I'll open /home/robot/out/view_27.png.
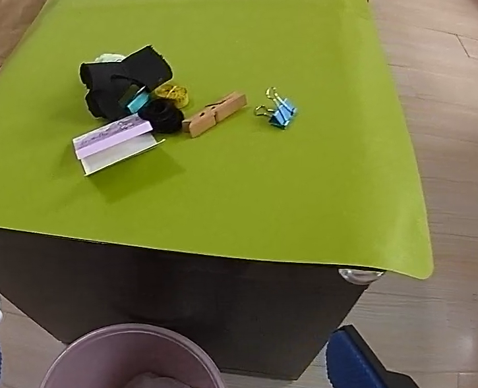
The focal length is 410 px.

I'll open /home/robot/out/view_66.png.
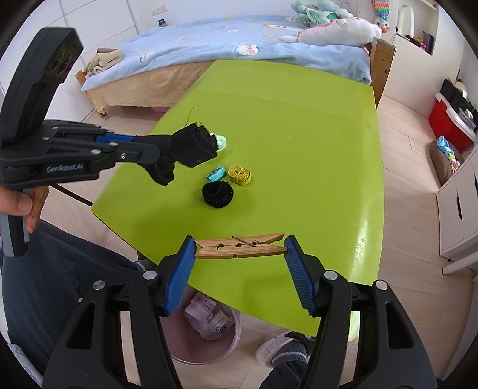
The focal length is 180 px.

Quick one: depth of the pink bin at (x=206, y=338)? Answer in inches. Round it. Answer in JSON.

{"estimate_in": 16}

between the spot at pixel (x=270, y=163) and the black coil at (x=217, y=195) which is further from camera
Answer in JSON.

{"estimate": "spot at pixel (x=270, y=163)"}

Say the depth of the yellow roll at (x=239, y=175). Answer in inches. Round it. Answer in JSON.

{"estimate_in": 9}

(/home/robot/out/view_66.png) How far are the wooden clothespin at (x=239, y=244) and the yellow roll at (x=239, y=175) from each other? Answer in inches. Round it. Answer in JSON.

{"estimate_in": 5}

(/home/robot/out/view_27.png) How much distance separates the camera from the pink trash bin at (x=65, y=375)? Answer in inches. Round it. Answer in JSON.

{"estimate_in": 15}

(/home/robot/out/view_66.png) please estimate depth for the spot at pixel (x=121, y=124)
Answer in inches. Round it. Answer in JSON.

{"estimate_in": 43}

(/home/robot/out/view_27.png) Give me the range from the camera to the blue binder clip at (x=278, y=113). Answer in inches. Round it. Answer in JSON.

{"estimate_in": 13}

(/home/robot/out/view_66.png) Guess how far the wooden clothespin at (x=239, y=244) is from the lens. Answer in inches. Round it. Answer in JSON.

{"estimate_in": 5}

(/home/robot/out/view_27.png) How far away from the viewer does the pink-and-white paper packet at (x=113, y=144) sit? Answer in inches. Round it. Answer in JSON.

{"estimate_in": 12}

